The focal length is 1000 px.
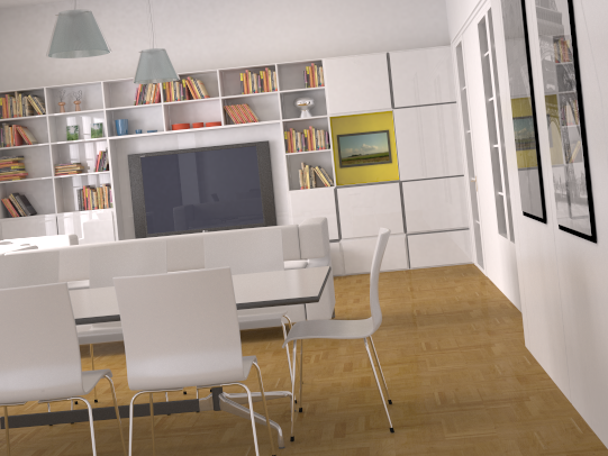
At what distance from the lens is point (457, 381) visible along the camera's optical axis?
5.67 metres

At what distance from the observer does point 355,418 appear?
5.12 metres

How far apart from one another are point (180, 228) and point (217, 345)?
7.67 metres

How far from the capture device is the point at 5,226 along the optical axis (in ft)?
38.0

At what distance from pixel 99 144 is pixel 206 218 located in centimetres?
154

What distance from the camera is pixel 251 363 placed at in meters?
4.35

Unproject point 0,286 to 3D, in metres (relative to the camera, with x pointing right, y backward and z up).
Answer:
(-1.83, -6.13, -0.35)

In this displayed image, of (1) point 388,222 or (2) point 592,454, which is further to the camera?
(1) point 388,222

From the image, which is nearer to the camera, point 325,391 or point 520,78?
point 520,78

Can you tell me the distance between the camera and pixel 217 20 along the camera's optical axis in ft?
38.2

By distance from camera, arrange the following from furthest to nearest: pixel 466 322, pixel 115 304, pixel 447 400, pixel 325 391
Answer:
pixel 466 322 > pixel 325 391 > pixel 447 400 > pixel 115 304

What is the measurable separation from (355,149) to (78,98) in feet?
10.9

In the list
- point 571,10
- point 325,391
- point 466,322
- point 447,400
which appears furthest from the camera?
point 466,322

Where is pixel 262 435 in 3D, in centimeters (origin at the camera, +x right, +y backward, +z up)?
(-20, -499, -101)

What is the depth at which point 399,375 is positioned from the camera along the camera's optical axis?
235 inches

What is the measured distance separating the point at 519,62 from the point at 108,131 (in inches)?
279

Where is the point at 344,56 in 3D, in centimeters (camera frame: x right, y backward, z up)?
(46, -1119, 194)

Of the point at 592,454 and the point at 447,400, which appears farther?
the point at 447,400

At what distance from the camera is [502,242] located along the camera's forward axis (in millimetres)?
8395

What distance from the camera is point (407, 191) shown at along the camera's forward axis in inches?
442

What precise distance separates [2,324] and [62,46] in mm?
3351

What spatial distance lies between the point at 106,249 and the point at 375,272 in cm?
204

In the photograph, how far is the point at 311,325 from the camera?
5.11 m
